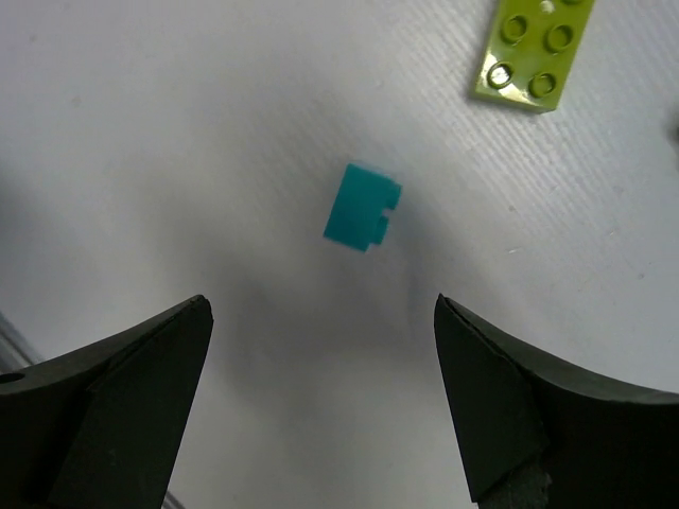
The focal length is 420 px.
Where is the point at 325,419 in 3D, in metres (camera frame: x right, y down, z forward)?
(-0.008, 0.088, 0.231)

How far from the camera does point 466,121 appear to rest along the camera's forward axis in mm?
178

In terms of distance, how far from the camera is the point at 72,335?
245mm

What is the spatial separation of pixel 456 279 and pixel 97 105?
195 millimetres

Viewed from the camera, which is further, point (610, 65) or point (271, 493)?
point (271, 493)

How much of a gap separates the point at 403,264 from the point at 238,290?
87 millimetres

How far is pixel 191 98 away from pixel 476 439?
0.18 m

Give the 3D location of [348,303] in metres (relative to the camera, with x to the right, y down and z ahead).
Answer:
(0.004, 0.022, 0.210)

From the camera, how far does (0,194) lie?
22.6 cm

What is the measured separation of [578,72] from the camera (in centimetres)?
16.6

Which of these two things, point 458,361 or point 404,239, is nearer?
point 458,361

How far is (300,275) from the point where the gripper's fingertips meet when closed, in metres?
0.06

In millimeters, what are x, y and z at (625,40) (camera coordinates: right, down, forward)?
(112, -86, 161)

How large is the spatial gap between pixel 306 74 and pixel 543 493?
0.570ft

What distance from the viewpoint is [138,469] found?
0.321 feet

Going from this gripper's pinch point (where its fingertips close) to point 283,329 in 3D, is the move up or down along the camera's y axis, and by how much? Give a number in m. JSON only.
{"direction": "down", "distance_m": 0.020}

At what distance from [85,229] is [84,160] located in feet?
0.12

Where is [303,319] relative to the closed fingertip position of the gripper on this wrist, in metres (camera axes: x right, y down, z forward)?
(-0.012, 0.014, 0.067)

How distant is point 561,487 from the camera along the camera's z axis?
0.225 ft

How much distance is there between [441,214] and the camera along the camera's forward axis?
7.49 inches

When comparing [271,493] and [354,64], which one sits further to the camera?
[271,493]

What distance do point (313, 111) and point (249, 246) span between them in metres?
0.07

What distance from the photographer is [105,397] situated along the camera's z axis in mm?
84

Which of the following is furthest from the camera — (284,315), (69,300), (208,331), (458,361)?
(69,300)

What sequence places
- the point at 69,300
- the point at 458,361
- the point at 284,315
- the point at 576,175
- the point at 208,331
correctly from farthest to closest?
the point at 69,300, the point at 284,315, the point at 576,175, the point at 208,331, the point at 458,361

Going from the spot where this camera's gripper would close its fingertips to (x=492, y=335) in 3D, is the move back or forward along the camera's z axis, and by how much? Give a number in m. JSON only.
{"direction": "back", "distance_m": 0.044}

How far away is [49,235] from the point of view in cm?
22.8
